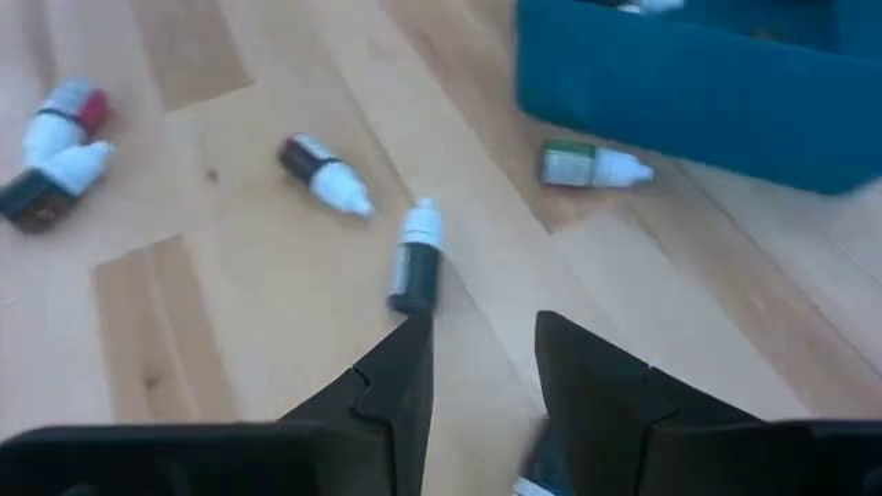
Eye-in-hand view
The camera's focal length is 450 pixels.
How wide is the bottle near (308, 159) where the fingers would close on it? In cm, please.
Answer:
Close to 1.8 centimetres.
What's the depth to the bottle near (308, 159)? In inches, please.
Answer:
I'd say 7.4 inches.
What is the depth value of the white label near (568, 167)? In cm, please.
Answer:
Close to 19.4 centimetres.
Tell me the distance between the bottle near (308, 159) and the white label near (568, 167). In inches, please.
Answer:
roughly 4.4 inches
